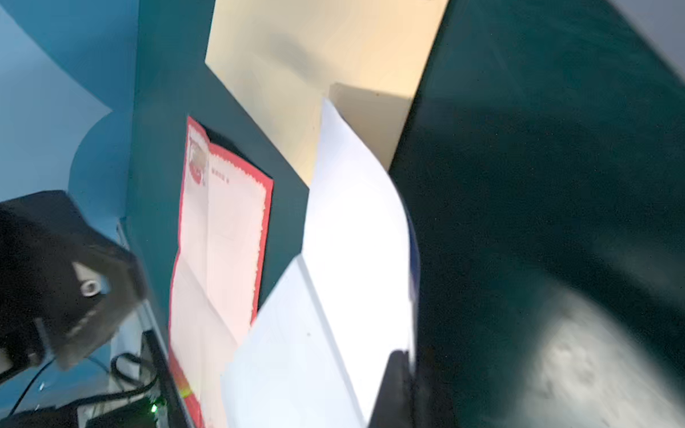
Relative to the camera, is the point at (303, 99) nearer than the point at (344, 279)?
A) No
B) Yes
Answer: A) No
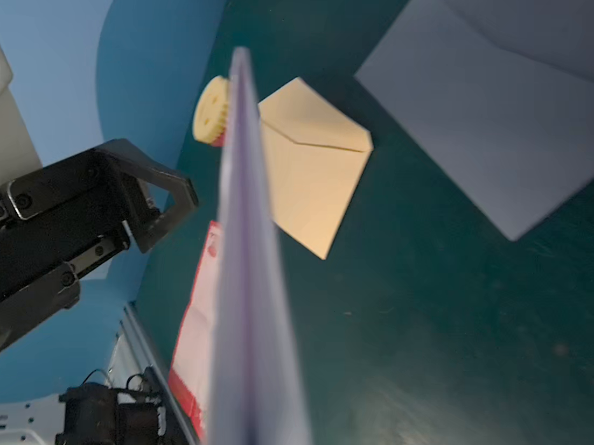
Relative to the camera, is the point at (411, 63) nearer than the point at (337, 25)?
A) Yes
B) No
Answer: A) Yes
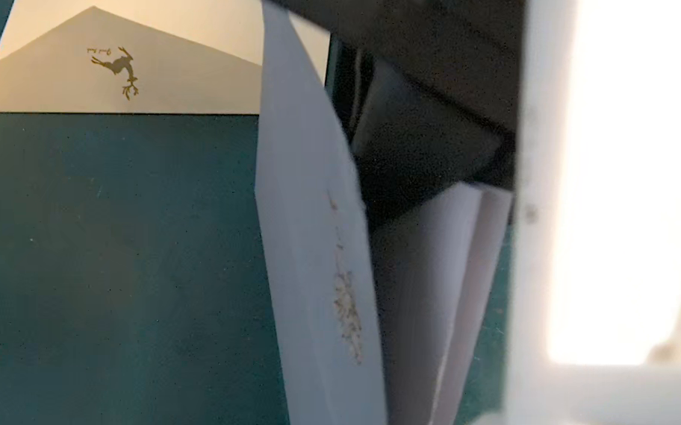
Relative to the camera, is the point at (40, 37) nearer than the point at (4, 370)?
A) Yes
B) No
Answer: B) No
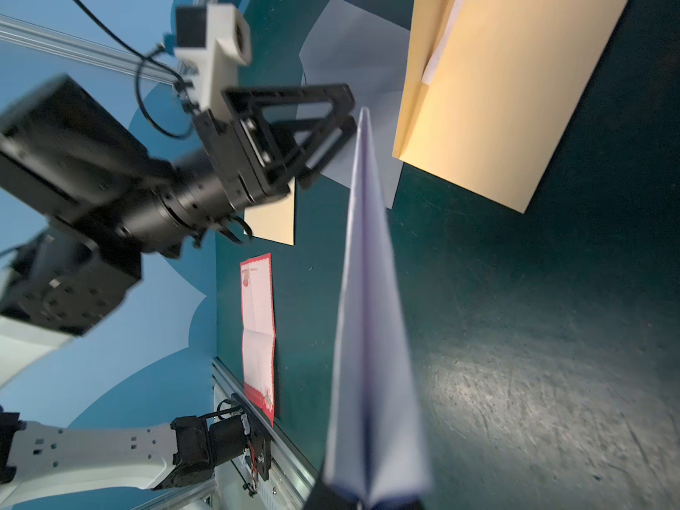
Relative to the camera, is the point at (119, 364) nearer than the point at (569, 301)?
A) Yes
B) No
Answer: B) No
